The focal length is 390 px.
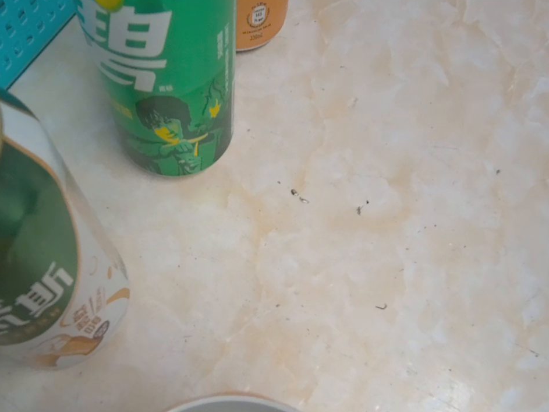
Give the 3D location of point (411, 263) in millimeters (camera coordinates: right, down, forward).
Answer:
(68, 29, 210)

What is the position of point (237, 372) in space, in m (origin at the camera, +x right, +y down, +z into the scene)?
(-0.017, 0.072, 0.170)

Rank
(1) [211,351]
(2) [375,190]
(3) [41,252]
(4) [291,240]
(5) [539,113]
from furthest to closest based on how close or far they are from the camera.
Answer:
(5) [539,113] > (2) [375,190] > (4) [291,240] > (1) [211,351] > (3) [41,252]

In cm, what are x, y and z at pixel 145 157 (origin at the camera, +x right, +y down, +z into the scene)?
(-6.6, -2.2, 19.7)

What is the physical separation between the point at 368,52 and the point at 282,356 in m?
0.193

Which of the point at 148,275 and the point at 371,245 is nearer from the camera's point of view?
the point at 148,275

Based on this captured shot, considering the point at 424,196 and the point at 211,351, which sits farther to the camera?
the point at 424,196

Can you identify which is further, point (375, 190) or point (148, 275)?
point (375, 190)

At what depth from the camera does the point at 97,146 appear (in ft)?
0.712

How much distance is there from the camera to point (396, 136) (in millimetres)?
248

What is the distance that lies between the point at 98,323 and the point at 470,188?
20.6 cm

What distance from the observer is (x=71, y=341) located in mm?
136

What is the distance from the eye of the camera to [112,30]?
5.46 inches

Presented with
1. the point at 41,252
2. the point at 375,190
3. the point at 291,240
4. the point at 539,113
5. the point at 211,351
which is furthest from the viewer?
the point at 539,113

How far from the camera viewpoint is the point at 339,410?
0.169 m

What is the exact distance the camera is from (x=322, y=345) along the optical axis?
18.3 centimetres

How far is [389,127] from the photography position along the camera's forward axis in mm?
251

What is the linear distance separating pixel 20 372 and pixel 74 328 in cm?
5.5

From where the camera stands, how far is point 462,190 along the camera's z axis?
236mm

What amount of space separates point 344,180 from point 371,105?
0.054m

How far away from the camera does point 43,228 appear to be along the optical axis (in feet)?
0.309

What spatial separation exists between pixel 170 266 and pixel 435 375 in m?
0.134
